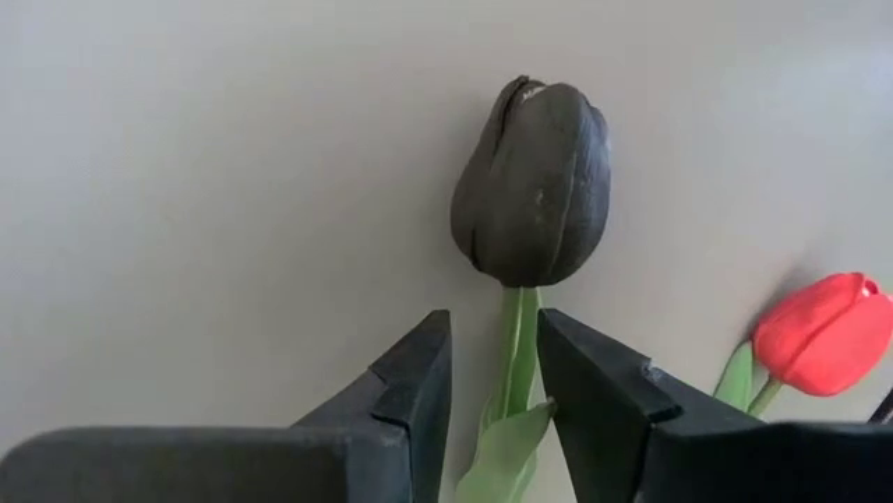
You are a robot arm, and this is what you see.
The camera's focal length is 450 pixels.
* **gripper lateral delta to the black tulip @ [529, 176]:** 5 millimetres to the right
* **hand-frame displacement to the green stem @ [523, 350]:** 9 millimetres to the right, 9 millimetres down and 8 millimetres forward
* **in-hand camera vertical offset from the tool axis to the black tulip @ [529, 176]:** 40 millimetres up
